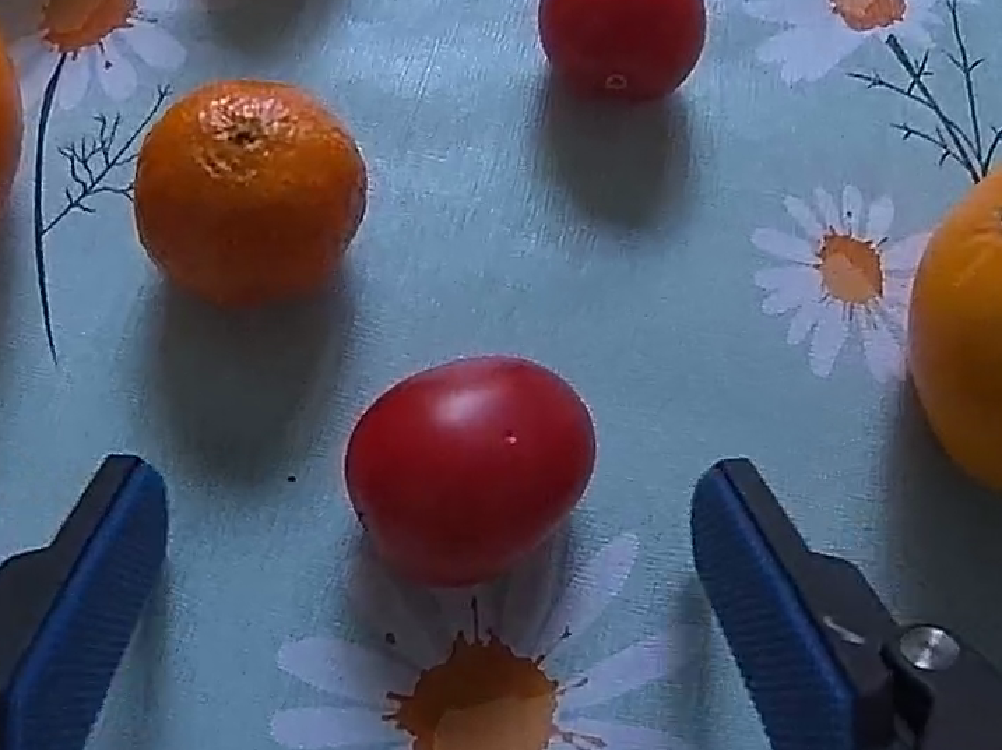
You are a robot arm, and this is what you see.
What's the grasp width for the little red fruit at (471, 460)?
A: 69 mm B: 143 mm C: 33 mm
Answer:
C
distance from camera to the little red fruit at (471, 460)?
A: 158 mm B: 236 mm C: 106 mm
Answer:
C
